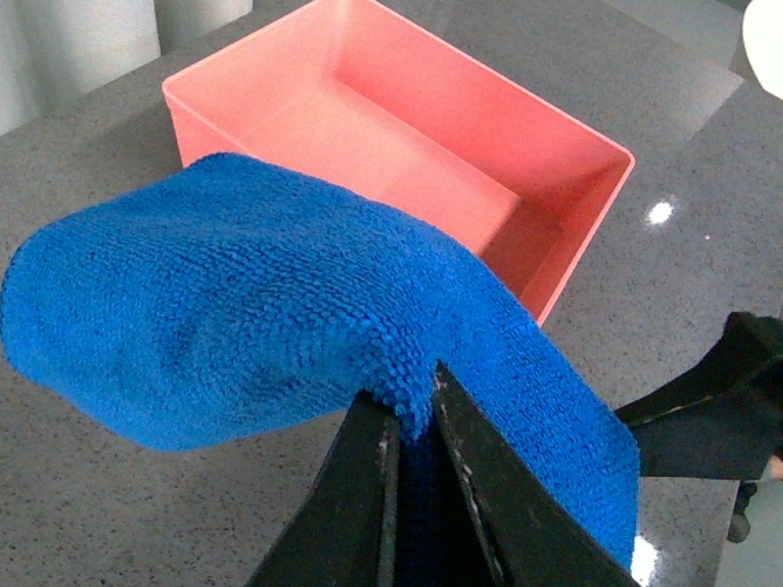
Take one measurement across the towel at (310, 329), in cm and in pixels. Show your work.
Actual size: about 17.3 cm
Edge pixels: (14, 256), (603, 403)
Size in pixels = sqrt((603 - 14)^2 + (403 - 256)^2) = 607 px
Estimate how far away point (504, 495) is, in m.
0.067
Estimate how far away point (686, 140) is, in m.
0.697
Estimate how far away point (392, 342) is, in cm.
8.7
